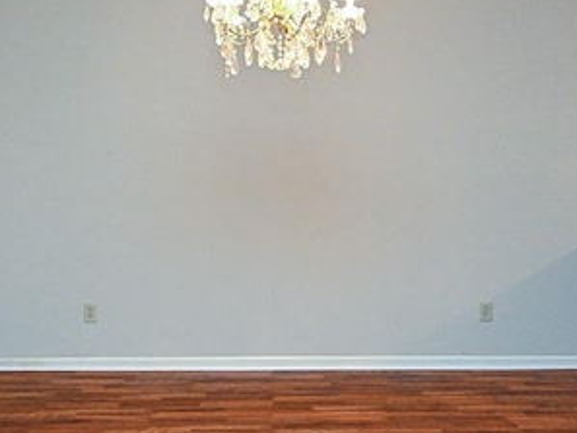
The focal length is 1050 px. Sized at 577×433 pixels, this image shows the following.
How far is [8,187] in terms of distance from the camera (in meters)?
5.79

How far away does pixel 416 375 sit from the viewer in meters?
5.68

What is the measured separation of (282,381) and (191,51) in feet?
6.07

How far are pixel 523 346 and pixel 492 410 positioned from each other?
1.01 metres

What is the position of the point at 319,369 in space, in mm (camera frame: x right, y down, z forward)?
(172, 850, 5792)

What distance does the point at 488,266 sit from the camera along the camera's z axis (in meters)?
5.81

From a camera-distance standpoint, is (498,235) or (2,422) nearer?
(2,422)

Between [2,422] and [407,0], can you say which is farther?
[407,0]

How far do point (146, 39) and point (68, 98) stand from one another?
529 millimetres

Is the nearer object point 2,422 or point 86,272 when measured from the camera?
point 2,422

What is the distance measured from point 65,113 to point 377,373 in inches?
87.4

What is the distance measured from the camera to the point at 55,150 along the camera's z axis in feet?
19.0

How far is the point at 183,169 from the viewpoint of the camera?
5.79 meters

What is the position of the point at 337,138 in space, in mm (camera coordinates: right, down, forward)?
(267, -425, 5780)

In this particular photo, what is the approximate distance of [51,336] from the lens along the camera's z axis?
5831 mm

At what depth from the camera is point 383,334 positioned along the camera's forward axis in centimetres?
583

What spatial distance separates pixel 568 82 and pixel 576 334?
1401 mm

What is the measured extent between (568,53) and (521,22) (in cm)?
31

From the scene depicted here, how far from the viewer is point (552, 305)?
19.1 feet

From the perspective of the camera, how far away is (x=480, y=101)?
5.76 m

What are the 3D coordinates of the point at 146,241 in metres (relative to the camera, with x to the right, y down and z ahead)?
(-0.78, 0.14, 5.80)
